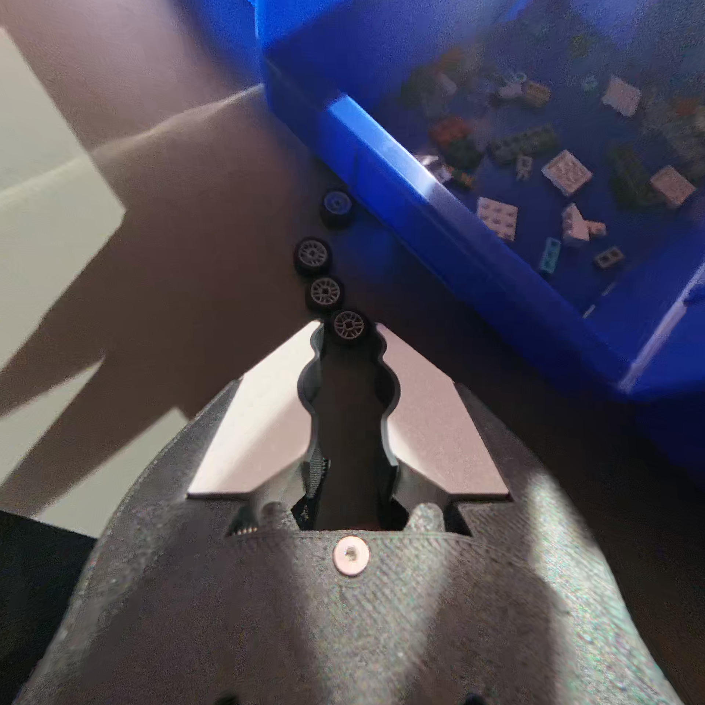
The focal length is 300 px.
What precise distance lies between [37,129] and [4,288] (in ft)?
0.308

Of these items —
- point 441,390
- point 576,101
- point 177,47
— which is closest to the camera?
point 441,390

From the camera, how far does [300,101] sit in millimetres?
129

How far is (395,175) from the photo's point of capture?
4.72 inches

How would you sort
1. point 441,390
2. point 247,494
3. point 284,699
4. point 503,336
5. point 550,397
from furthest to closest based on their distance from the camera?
point 550,397
point 503,336
point 441,390
point 247,494
point 284,699

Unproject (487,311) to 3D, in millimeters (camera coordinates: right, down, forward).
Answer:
(61, -18, 133)

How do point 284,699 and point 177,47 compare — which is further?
point 177,47

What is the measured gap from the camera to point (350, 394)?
0.149 m

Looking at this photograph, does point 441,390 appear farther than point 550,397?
No

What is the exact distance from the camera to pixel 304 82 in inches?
4.96

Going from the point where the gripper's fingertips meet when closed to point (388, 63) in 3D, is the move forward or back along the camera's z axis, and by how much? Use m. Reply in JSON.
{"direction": "forward", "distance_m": 0.020}

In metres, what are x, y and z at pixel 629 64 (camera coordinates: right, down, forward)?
(0.212, -0.221, 0.227)

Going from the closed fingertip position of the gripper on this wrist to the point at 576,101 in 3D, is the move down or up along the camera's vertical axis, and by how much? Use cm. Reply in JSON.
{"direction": "up", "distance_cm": 16.5}

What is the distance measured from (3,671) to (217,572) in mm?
144

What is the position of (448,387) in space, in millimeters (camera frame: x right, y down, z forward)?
(30, 11, 94)

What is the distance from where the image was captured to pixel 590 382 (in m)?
0.115

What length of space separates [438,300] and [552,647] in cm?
14.5

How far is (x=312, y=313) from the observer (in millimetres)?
156

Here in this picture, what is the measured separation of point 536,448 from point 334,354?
0.115 m

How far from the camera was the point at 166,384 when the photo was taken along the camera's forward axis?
14.0 cm

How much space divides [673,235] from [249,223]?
24.9cm

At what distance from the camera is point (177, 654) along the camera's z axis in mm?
40

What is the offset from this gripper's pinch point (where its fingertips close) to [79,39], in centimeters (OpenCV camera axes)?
(-16.4, -17.4, 2.6)

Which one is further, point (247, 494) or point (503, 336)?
point (503, 336)

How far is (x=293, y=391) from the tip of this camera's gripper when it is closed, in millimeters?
70

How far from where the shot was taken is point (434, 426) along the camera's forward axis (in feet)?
0.263

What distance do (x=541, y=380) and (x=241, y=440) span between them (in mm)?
158
